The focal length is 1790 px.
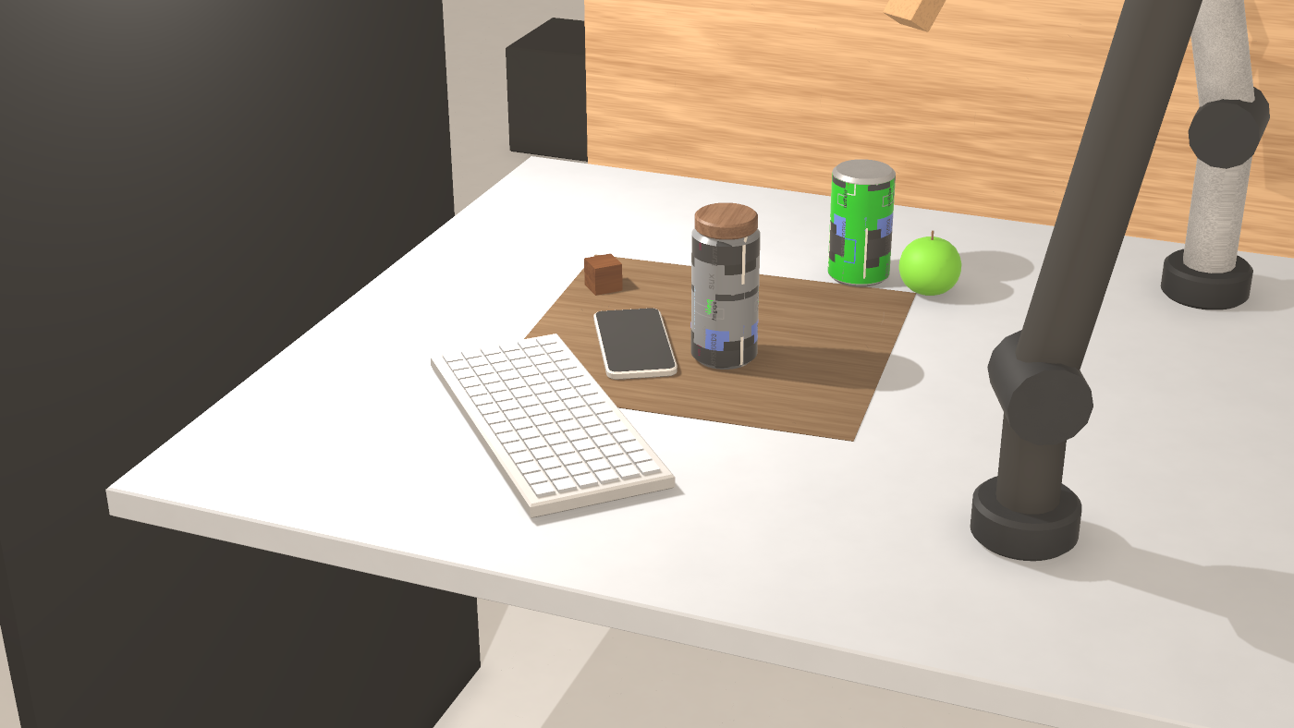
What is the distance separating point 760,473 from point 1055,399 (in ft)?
0.957

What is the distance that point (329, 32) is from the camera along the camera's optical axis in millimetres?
1992

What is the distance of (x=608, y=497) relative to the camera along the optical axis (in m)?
1.510

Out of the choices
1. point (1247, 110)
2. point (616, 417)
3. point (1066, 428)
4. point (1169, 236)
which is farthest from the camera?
point (1169, 236)

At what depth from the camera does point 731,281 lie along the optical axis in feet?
5.525

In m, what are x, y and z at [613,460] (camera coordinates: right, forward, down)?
(-0.029, 1.543, 0.083)

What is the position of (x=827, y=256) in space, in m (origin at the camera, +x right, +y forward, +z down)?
(0.199, 1.978, -0.119)

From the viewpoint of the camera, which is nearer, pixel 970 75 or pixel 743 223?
pixel 743 223

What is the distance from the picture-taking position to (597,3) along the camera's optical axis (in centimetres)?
237.0

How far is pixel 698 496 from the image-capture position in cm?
152.3

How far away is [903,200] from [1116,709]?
116.0 cm

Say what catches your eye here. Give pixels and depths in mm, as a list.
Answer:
- phone (634,344): 1764 mm
- keyboard (550,426): 1598 mm

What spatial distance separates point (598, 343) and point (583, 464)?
270 mm

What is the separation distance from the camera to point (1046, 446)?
1.401 m

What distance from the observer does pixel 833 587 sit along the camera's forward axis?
1400 mm

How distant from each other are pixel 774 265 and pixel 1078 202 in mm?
661

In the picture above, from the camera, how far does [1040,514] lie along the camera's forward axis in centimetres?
142.9

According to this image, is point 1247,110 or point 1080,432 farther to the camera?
point 1247,110
